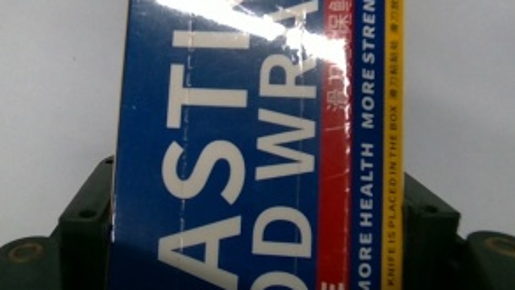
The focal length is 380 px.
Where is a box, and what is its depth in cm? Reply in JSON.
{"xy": [253, 268], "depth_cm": 5.5}
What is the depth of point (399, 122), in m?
0.057
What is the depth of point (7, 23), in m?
0.125
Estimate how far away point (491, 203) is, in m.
0.123
